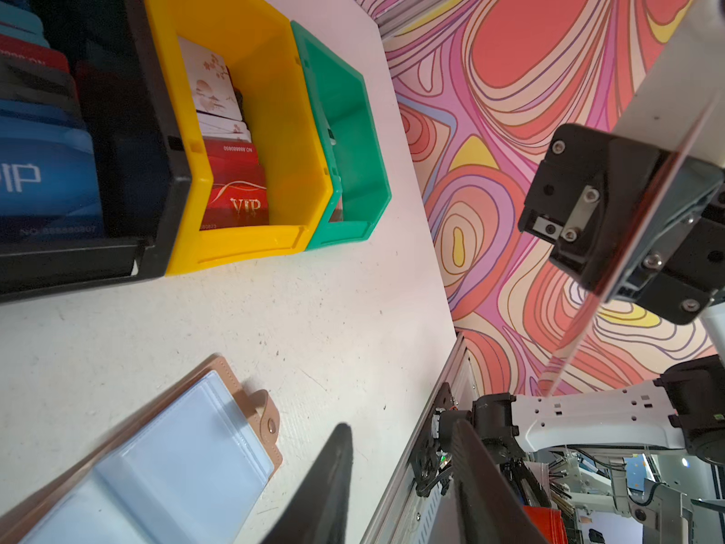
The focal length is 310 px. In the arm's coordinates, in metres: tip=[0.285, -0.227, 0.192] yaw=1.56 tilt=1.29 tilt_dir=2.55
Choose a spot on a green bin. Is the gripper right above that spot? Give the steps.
Green bin: pixel (334, 82)
Spot straight below the gripper: (109, 441)
Gap right in the image ≈ 0.068 m
Gap up in the image ≈ 0.338 m
Image right, in the arm's axes = (cos(yaw), sin(yaw)) = (cos(1.56), sin(1.56)) = (0.011, 1.000)
Image up, in the arm's axes = (-sin(yaw), cos(yaw)) = (-1.000, 0.011)
Move = gap right × image right + gap up × image up = 0.068 × (0.011, 1.000) + 0.338 × (-1.000, 0.011) = (-0.337, 0.072) m
Target = tip + move = (0.285, -0.227) + (-0.337, 0.072) = (-0.052, -0.155) m
Distance to move = √((-0.337)² + 0.072²) = 0.345 m
Lined up (within 0.02 m)? 0.345 ≥ 0.02, so no
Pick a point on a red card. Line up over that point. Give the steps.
Red card: pixel (53, 59)
Spot straight below the gripper: (109, 441)
Gap right in the image ≈ -0.092 m
Gap up in the image ≈ 0.168 m
Image right, in the arm's axes = (cos(yaw), sin(yaw)) = (cos(1.56), sin(1.56)) = (0.011, 1.000)
Image up, in the arm's axes = (-sin(yaw), cos(yaw)) = (-1.000, 0.011)
Move = gap right × image right + gap up × image up = -0.092 × (0.011, 1.000) + 0.168 × (-1.000, 0.011) = (-0.169, -0.090) m
Target = tip + move = (0.285, -0.227) + (-0.169, -0.090) = (0.116, -0.317) m
Distance to move = √((-0.169)² + (-0.090)²) = 0.191 m
Already lined up (within 0.02 m)? 0.191 ≥ 0.02, so no
